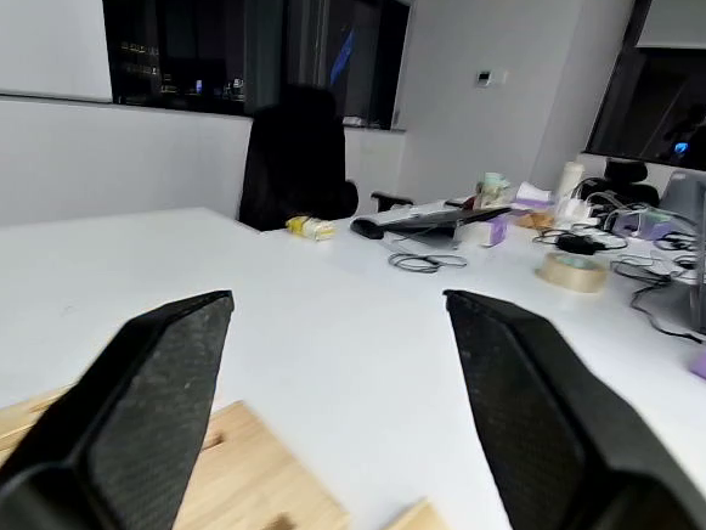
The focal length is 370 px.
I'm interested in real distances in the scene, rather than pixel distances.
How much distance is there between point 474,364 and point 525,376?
0.022 metres

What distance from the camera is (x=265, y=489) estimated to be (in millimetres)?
247

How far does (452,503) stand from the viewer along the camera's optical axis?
27.9 cm

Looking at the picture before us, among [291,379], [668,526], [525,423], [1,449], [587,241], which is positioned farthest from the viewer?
[587,241]

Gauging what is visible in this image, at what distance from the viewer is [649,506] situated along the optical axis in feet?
0.147

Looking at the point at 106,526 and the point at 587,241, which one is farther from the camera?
the point at 587,241

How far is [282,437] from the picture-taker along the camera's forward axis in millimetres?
317

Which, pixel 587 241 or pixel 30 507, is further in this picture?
pixel 587 241

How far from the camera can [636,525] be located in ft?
0.151

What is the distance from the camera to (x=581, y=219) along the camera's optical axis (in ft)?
4.116

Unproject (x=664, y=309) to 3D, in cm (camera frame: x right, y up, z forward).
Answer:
(57.7, -8.3, 69.0)

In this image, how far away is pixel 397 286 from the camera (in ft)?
2.115

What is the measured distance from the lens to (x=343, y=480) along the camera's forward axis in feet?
0.938

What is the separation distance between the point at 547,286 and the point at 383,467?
22.61 inches

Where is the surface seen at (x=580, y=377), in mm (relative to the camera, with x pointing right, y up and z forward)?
(38, -19, 61)

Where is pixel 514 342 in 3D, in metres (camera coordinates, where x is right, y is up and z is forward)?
(0.031, -0.015, 0.070)

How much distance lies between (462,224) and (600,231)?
63.8cm

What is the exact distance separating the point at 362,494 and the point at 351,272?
430 millimetres

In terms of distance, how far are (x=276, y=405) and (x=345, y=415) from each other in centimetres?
6.7

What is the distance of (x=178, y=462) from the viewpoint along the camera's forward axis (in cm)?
7.2

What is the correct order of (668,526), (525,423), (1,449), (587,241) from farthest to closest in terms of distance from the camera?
(587,241), (1,449), (525,423), (668,526)

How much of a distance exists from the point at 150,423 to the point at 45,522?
0.019 metres

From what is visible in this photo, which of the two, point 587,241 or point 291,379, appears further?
point 587,241
